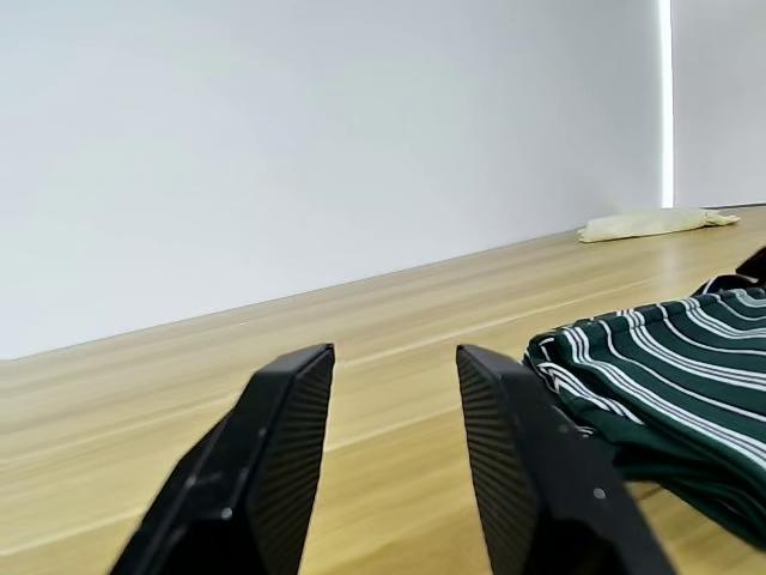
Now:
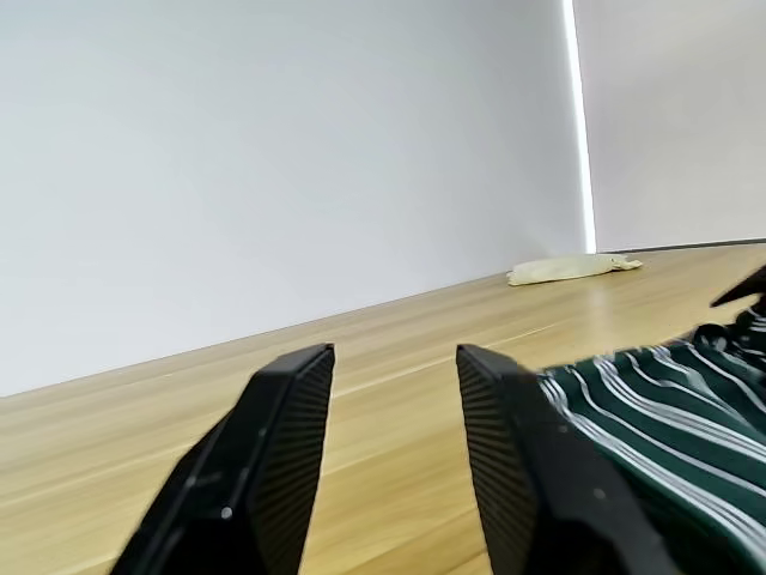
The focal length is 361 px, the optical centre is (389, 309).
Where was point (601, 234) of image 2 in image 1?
[680, 189]
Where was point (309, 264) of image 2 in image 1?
[373, 221]
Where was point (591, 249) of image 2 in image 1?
[669, 204]
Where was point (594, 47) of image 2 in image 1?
out of view
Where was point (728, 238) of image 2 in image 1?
out of view
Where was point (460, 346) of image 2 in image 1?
on the gripper
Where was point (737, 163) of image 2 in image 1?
out of view
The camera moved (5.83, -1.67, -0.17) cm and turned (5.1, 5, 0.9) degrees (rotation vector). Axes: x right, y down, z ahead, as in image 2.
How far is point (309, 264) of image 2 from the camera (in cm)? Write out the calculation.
In image 1: (373, 221)
Lens distortion: small
Without the rotation = (373, 221) rotated by (-5.1, -5, -0.9) degrees = (341, 254)
Parallax in x = 341 - 309 = 32 px
Pixels from centre = 341 - 389 = -48 px
Depth = (focal length * move right - pixels from centre * move ahead) / parallax = (361 * 5.83 - (-48) * (-0.17)) / 32 = (2104.63 - 8.16) / 32 = 2096.47 / 32 = 65.5 cm
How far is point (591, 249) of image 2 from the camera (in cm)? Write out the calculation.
In image 1: (669, 204)
Lens distortion: small
Without the rotation = (669, 204) rotated by (-5.1, -5, -0.9) degrees = (615, 239)
Parallax in x = 615 - 591 = 24 px
Pixels from centre = 615 - 389 = 226 px
Depth = (focal length * move right - pixels from centre * move ahead) / parallax = (361 * 5.83 - 226 * (-0.17)) / 24 = (2104.63 - (-38.42)) / 24 = 2143.05 / 24 = 89.3 cm
